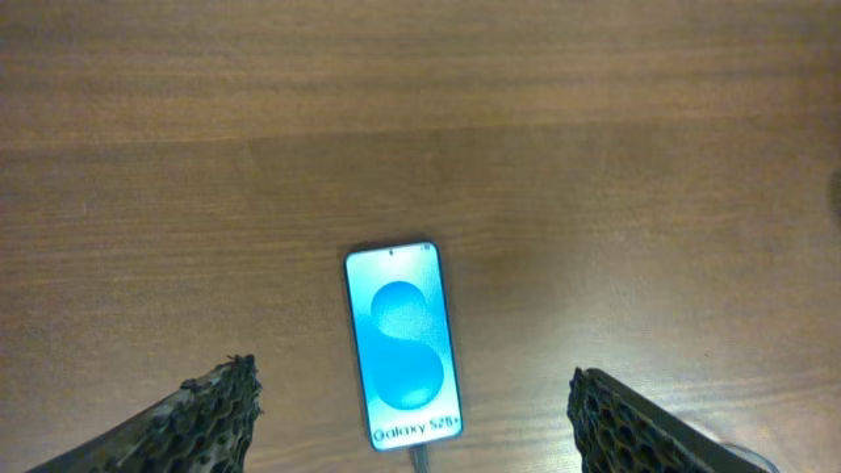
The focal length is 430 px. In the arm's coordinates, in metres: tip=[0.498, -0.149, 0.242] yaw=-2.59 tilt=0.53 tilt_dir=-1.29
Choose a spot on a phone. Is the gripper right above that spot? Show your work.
Phone: at (396, 283)
Spot straight below the gripper: (370, 297)
Error right in the picture ≈ 0.019 m
Error up in the picture ≈ 0.012 m
Picture right, in the arm's axes = (cos(yaw), sin(yaw)) = (cos(-2.59), sin(-2.59)) = (-0.852, -0.524)
Picture up, in the arm's axes = (-sin(yaw), cos(yaw)) = (0.524, -0.852)
Move = error right × picture right + error up × picture up = 0.019 × (-0.852, -0.524) + 0.012 × (0.524, -0.852) = (-0.010, -0.020) m
Target = tip + move = (0.498, -0.149) + (-0.010, -0.020) = (0.488, -0.169) m
Distance to move = √((-0.010)² + (-0.020)²) = 0.022 m
Lined up (within 0.02 m)? 0.022 ≥ 0.02, so no
